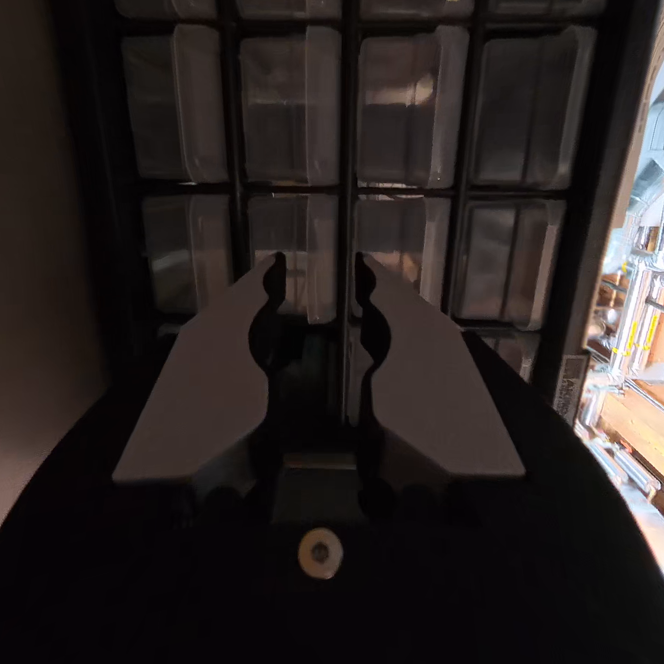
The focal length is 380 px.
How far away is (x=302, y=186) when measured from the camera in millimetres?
151

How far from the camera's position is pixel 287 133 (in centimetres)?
14.1

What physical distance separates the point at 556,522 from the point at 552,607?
0.57 inches

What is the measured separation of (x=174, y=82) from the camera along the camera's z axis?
0.430ft

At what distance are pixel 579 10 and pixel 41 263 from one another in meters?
0.209

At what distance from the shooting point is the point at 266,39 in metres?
0.130

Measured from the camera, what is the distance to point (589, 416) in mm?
3055

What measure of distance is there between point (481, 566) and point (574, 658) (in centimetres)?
1.1

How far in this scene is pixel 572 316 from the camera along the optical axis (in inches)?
6.34

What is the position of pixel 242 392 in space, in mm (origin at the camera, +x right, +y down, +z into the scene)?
(-19, 12, 80)

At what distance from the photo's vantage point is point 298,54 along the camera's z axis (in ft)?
0.426

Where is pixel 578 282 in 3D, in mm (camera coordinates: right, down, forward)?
(100, -21, 155)

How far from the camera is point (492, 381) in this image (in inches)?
3.27

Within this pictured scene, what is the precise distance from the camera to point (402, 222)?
15.5 cm

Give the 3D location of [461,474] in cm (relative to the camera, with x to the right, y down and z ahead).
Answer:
(2.2, 2.3, 6.7)

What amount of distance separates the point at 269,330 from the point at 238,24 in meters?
0.117

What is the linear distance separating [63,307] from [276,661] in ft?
0.475
